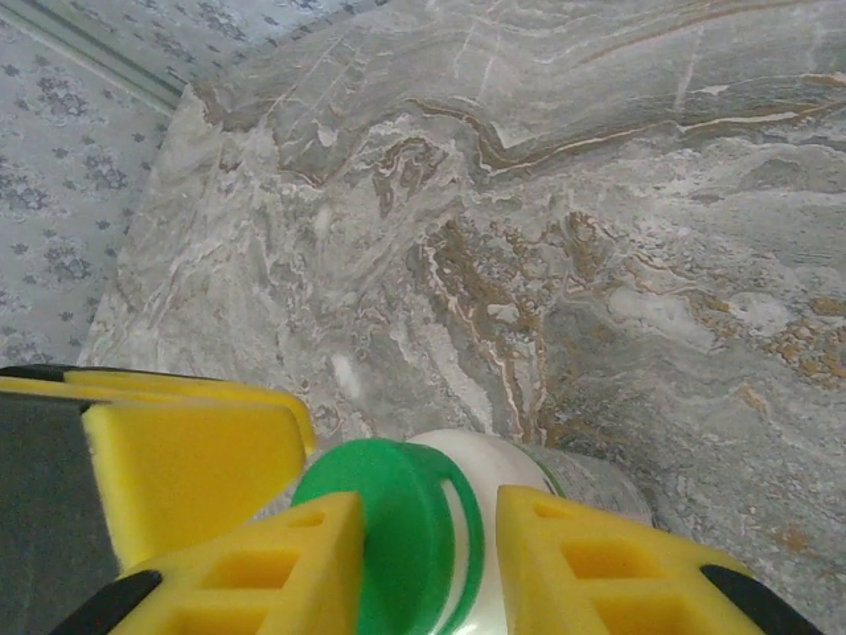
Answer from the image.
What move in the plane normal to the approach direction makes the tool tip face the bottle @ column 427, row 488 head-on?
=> 0.1cm left and 0.6cm up should do it.
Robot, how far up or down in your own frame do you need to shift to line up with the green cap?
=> Just 0.5cm up.
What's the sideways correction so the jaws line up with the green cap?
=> Maybe 0.6cm left.
